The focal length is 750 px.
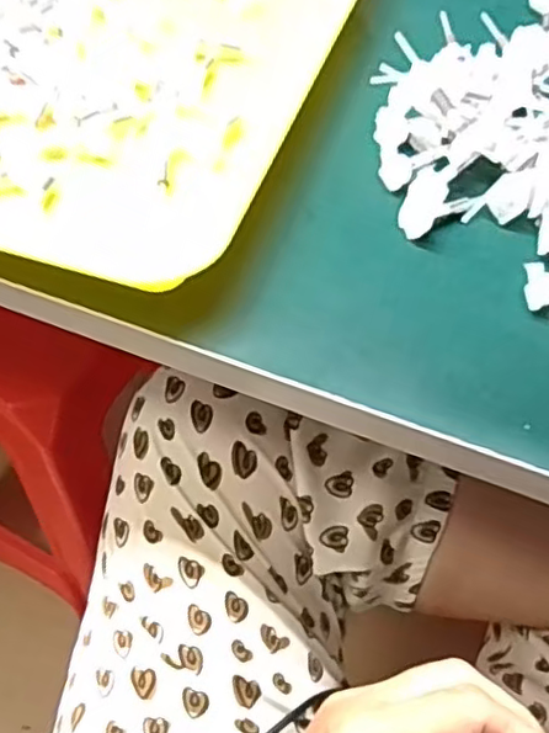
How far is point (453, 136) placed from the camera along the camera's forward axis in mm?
401

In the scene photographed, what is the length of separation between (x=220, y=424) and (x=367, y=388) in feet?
0.480

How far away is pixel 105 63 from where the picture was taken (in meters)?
0.440

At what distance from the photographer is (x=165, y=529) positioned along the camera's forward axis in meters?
0.437

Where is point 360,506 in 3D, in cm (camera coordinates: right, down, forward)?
(5.1, 8.7, 45.0)

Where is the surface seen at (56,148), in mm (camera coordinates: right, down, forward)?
(-113, -108, 412)

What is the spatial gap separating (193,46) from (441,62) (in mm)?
136

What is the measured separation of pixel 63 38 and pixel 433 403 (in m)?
0.299

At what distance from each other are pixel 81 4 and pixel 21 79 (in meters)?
0.080

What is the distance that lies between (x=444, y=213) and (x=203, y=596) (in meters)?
0.243

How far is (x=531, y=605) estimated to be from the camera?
46.9 centimetres

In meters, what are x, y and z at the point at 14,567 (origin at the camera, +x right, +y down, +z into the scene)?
(-0.368, 0.285, 1.015)

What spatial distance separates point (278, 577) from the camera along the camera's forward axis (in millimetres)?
442

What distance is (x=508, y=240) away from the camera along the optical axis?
1.267 ft

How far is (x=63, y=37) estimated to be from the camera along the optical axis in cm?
45.9

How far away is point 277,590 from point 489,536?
0.137 metres

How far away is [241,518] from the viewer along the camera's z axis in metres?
0.442

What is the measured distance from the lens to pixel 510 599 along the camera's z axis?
1.540 ft
